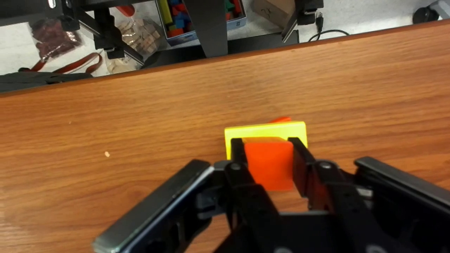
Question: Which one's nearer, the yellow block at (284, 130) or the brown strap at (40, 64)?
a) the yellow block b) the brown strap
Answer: a)

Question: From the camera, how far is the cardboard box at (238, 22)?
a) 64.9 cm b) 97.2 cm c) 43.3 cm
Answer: b)

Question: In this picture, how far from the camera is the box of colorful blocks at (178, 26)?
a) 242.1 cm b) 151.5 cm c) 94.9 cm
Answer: c)

